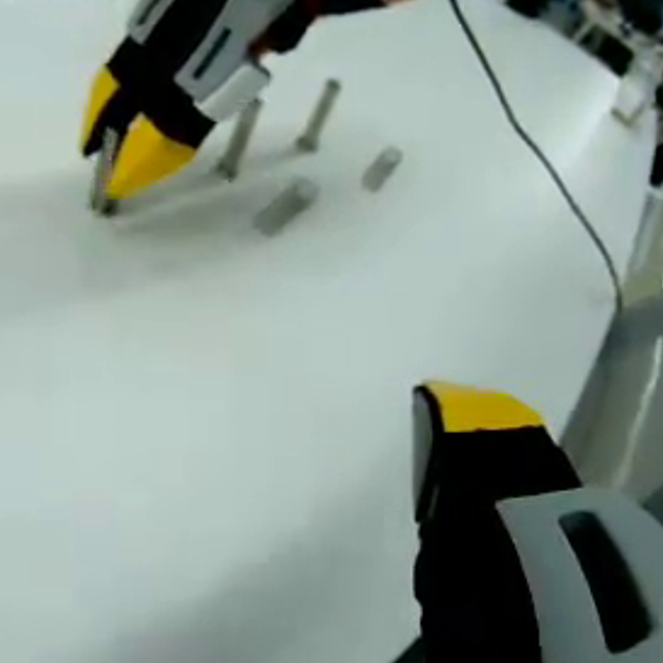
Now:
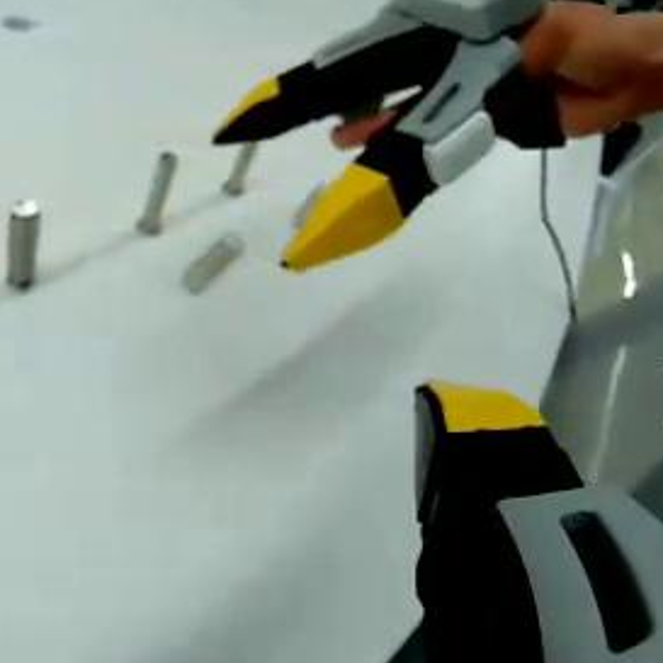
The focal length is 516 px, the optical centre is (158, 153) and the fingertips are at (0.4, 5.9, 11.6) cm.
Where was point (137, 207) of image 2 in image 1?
[218, 151]
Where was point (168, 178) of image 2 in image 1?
[250, 126]
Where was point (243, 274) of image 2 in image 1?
[314, 223]
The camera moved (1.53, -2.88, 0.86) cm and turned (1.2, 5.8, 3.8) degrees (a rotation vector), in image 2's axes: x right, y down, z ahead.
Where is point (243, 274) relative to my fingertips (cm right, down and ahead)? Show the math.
In image 1: (314, 223)
Lens distortion: small
Without the rotation = (314, 223) rotated by (-1.2, -5.8, -3.8) degrees = (263, 224)
Parallax in y = 224 - 274 = -50 px
Pixels from centre = 224 - 153 = 71 px
Depth = (focal length · move down - pixels from centre · move ahead) / parallax = (516 · (-2.88) - 71 · 0.86) / (-50) = (-1486.08 - 61.06) / (-50) = -1547.14 / (-50) = 30.9 cm
Right of the camera ≈ 5.2 cm
Down from the camera ≈ 7.5 cm
Offset = (right, down, depth) - fingertips = (5.2, 7.5, 30.9) - (0.4, 5.9, 11.6) = (4.8, 1.6, 19.3) cm
Between the fingers? no
